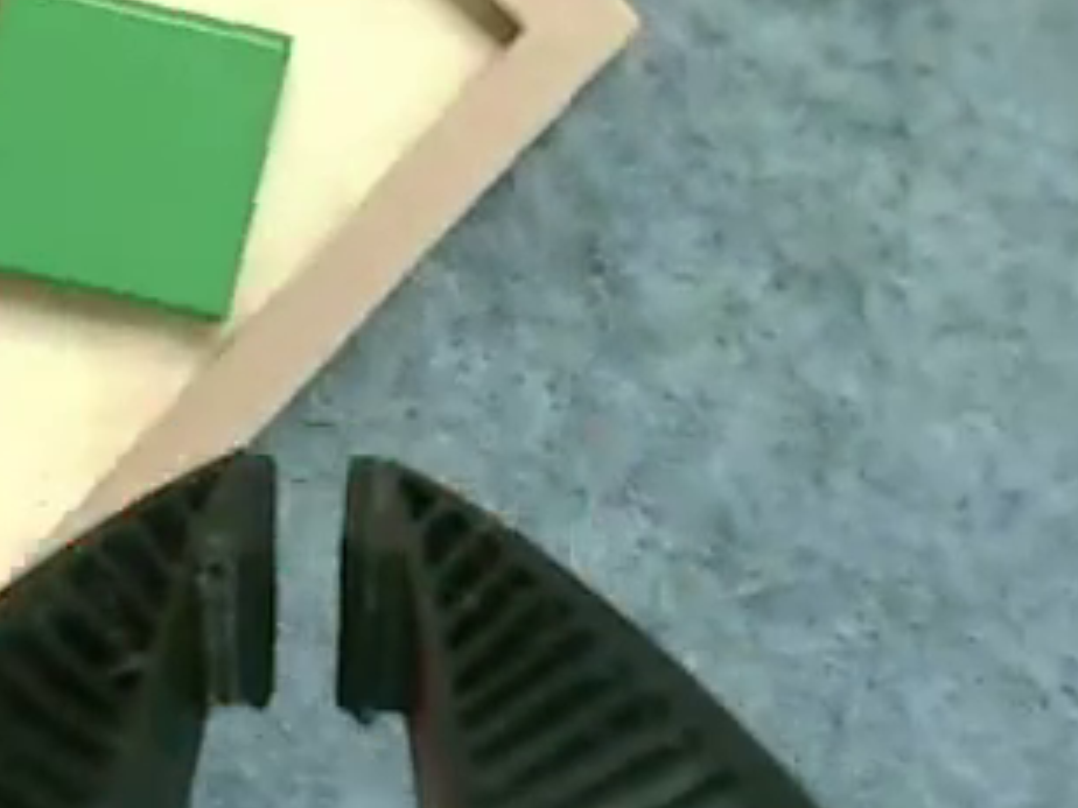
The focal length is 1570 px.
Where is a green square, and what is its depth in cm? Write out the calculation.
Position in the image: (110, 141)
Opposite edges: (81, 290), (146, 4)
Size in pixels = sqrt((146 - 81)^2 + (290 - 4)^2) = 293 px
True size ≈ 3.4 cm
Depth = focal length * true size / size in pixels = 1570 * 3.4 / 293 = 18.2 cm
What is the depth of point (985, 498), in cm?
19.8
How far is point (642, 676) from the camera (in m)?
0.098
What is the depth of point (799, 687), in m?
0.199
